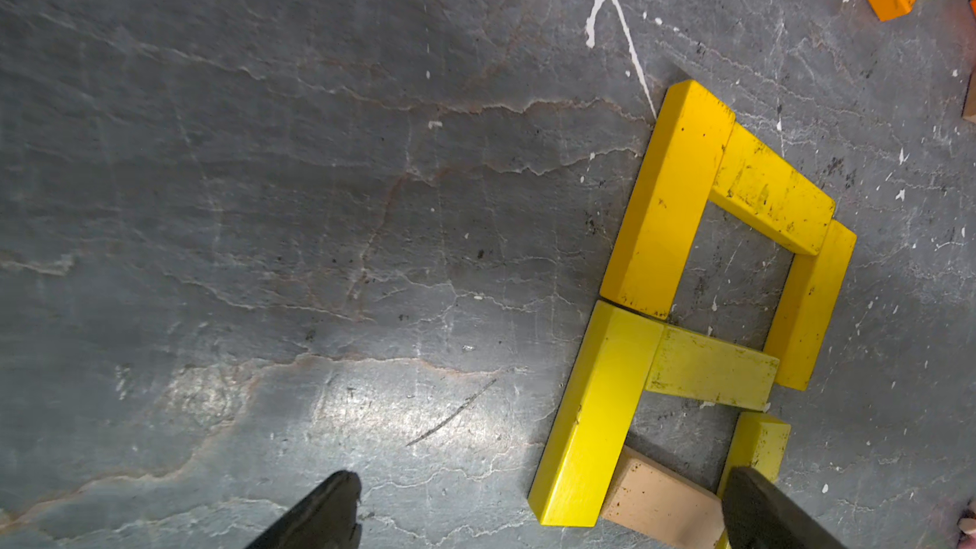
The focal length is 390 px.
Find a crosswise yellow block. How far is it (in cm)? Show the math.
Pixel: (815, 278)
Opposite edges: (779, 384), (835, 220)
Size in the image = √((835 − 779)² + (384 − 220)²) = 173 px
Real size ≈ 9.0 cm
Depth = focal length × real size ÷ size in the image = 390 × 9.0 ÷ 173 = 20.3 cm
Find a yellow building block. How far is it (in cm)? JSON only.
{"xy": [761, 188], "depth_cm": 18.4}
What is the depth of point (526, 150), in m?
0.15
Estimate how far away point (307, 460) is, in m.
0.13
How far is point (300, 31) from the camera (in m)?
0.11
